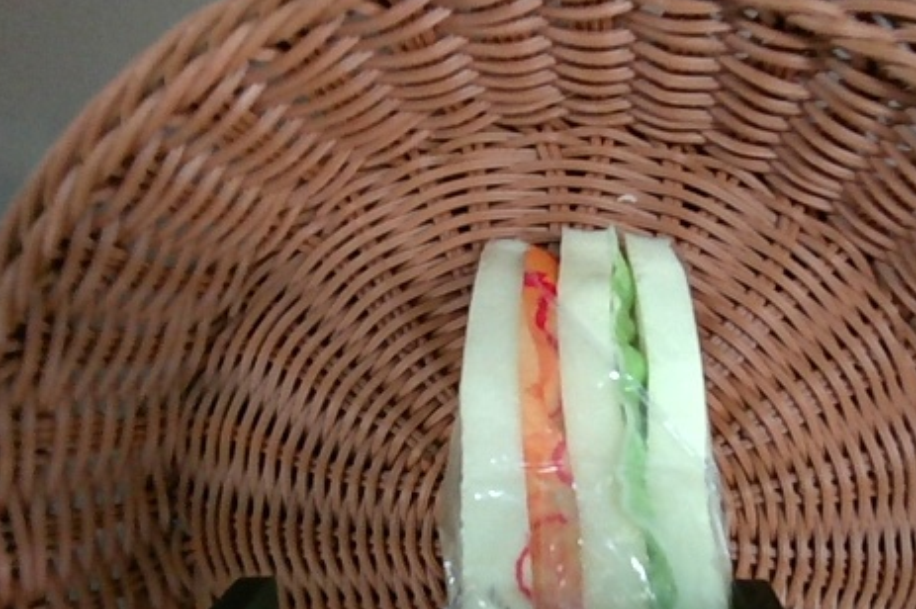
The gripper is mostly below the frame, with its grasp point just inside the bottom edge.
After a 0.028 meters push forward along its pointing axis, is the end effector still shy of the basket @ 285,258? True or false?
True
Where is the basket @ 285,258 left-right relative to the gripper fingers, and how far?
6 centimeters left
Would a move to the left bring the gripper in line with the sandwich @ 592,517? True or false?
False
